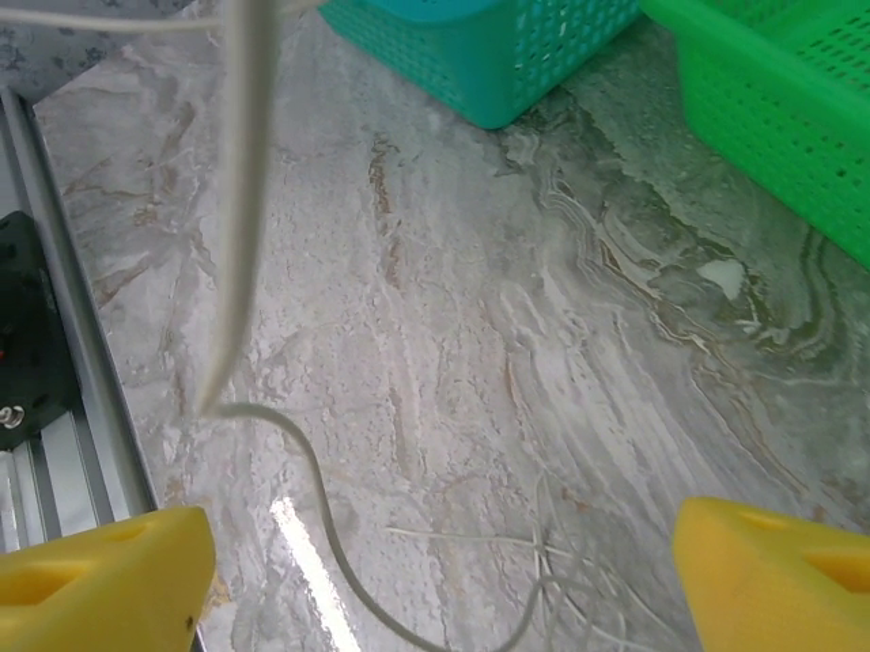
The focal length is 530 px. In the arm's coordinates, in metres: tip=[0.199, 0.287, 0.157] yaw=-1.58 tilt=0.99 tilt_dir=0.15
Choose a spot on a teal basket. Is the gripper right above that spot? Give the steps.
Teal basket: at (487, 57)
Where the gripper would land: (527, 585)
Error right in the picture ≈ 0.011 m (measured in the arm's xy plane; from this camera angle, the point appears left of the landing spot)
Error up in the picture ≈ 0.229 m
Picture right, in the arm's axes = (cos(yaw), sin(yaw)) = (cos(-1.58), sin(-1.58)) = (-0.009, -1.000)
Picture up, in the arm's axes = (-sin(yaw), cos(yaw)) = (1.000, -0.009)
Move = error right × picture right + error up × picture up = 0.011 × (-0.009, -1.000) + 0.229 × (1.000, -0.009) = (0.229, -0.013) m
New position = tip + move = (0.199, 0.287) + (0.229, -0.013) = (0.428, 0.274) m
Length of the move = √(0.229² + (-0.013)²) = 0.229 m
Lined up (within 0.02 m)? 0.229 ≥ 0.02, so no
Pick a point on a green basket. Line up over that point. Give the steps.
Green basket: at (775, 71)
Where the gripper would land: (527, 585)
Error right in the picture ≈ 0.107 m
Error up in the picture ≈ 0.142 m
Picture right, in the arm's axes = (cos(yaw), sin(yaw)) = (cos(-1.58), sin(-1.58)) = (-0.009, -1.000)
Picture up, in the arm's axes = (-sin(yaw), cos(yaw)) = (1.000, -0.009)
Move = error right × picture right + error up × picture up = 0.107 × (-0.009, -1.000) + 0.142 × (1.000, -0.009) = (0.141, -0.108) m
New position = tip + move = (0.199, 0.287) + (0.141, -0.108) = (0.340, 0.179) m
Length of the move = √(0.141² + (-0.108)²) = 0.178 m
Lined up before the move (within 0.02 m)? 0.178 ≥ 0.02, so no
